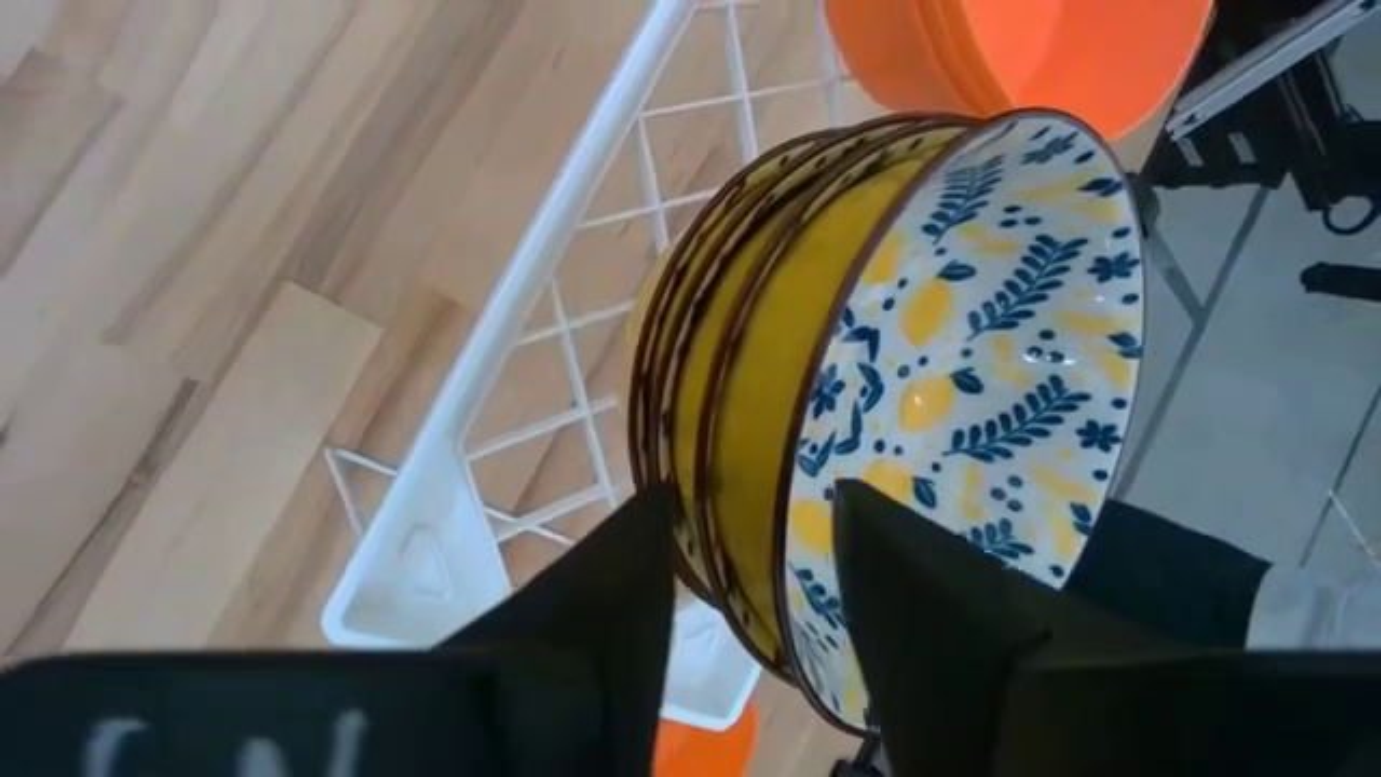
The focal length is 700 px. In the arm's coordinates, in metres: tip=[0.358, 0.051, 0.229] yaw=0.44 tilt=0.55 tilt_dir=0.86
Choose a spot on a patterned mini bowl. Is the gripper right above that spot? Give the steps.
Patterned mini bowl: pixel (972, 380)
Going straight down, the gripper lands at: (760, 517)
Offset right in the picture ≈ 0.091 m
Offset up in the picture ≈ 0.013 m
Picture right, in the arm's axes = (cos(yaw), sin(yaw)) = (cos(0.44), sin(0.44)) = (0.905, 0.426)
Picture up, in the arm's axes = (-sin(yaw), cos(yaw)) = (-0.426, 0.905)
Move = offset right × picture right + offset up × picture up = 0.091 × (0.905, 0.426) + 0.013 × (-0.426, 0.905) = (0.077, 0.051) m
Goal = tip + move = (0.358, 0.051) + (0.077, 0.051) = (0.435, 0.102) m
Distance to move = √(0.077² + 0.051²) = 0.092 m
Lined up (within 0.02 m)? 0.092 ≥ 0.02, so no
